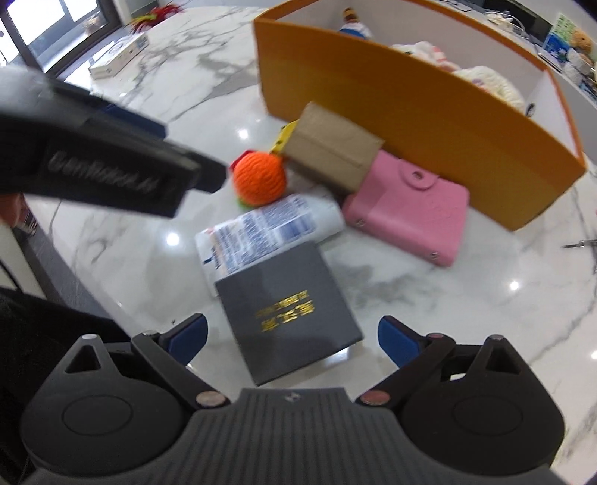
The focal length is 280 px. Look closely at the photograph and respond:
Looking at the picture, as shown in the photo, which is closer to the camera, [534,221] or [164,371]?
[164,371]

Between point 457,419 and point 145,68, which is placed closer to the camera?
point 457,419

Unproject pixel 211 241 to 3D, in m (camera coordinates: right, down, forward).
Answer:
(-0.075, -0.011, 0.224)

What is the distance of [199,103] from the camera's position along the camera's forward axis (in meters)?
0.322

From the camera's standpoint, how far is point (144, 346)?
0.078 metres

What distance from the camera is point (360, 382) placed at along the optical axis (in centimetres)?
20.6

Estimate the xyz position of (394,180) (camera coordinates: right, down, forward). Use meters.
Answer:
(0.085, -0.068, 0.233)

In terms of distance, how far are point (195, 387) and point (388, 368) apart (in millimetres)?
188

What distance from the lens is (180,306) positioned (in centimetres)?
22.6

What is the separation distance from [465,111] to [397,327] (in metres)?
0.160

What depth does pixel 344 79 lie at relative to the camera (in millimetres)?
192

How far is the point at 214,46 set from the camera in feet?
1.245

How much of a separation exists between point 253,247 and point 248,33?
44.4 cm

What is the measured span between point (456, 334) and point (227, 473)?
0.234 meters

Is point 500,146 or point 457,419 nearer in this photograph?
point 457,419

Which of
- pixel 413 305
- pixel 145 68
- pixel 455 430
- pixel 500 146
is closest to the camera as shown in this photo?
pixel 455 430

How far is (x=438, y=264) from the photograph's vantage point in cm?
23.0

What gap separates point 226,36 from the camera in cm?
39.1

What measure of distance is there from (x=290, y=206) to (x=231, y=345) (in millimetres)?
123

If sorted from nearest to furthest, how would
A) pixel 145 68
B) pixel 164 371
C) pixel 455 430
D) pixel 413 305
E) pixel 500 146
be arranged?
pixel 455 430
pixel 164 371
pixel 500 146
pixel 413 305
pixel 145 68

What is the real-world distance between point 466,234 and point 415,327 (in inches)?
4.21

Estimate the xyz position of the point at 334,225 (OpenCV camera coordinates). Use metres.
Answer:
(0.028, -0.024, 0.221)

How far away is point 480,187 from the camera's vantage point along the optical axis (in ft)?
0.685
